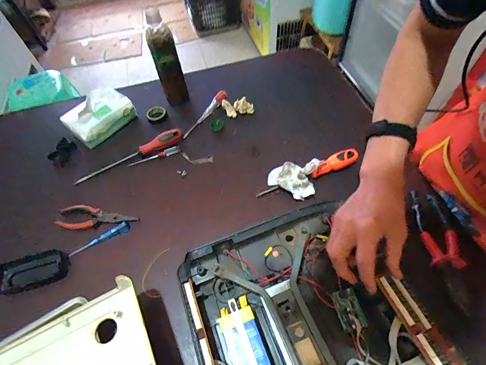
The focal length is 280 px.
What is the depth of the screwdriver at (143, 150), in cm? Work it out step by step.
Edges: (73, 183), (182, 134)
Real span parallel to the image plane ≈ 26.3 cm
Span in pixels = √((182 - 73)² + (183 - 134)²) = 120 px
Depth = focal length · real span / span in pixels = 280 · 26.3 / 120 = 61.4 cm
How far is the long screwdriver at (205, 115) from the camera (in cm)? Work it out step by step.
Edges: (225, 91), (185, 139)
Real span parallel to the image plane ≈ 15.6 cm
Span in pixels = √((225 - 185)² + (139 - 91)²) = 62 px
Depth = focal length · real span / span in pixels = 280 · 15.6 / 62 = 70.5 cm
